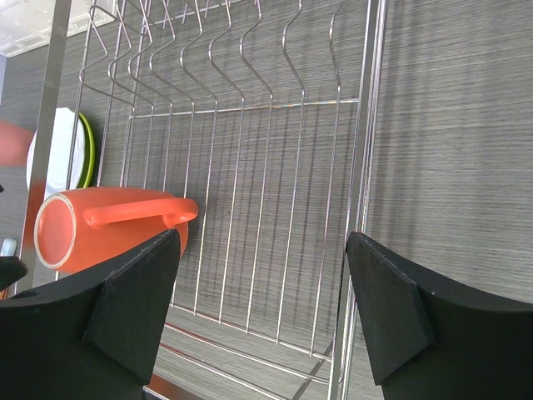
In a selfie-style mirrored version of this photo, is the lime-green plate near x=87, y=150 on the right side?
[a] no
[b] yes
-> b
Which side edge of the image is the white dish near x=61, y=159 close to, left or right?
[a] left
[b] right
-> a
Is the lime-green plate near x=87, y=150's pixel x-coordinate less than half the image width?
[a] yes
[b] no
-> a
